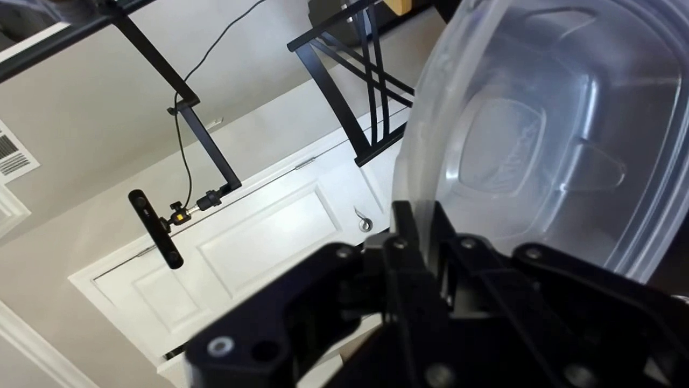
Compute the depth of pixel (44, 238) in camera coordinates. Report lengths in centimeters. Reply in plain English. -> Pixel (44, 238) lies at roughly 168.4 centimeters from the camera.
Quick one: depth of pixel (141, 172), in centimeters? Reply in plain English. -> The camera is separated from pixel (141, 172) by 167.4 centimeters.
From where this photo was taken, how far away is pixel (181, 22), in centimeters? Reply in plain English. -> Pixel (181, 22) lies at roughly 145.3 centimeters from the camera.
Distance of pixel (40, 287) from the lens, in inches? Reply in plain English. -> The distance from the camera to pixel (40, 287) is 69.5 inches.
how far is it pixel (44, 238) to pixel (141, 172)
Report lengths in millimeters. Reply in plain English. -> The vector from pixel (44, 238) to pixel (141, 172) has a length of 504 millimeters.
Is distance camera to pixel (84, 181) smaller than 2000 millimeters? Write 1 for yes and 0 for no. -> 1
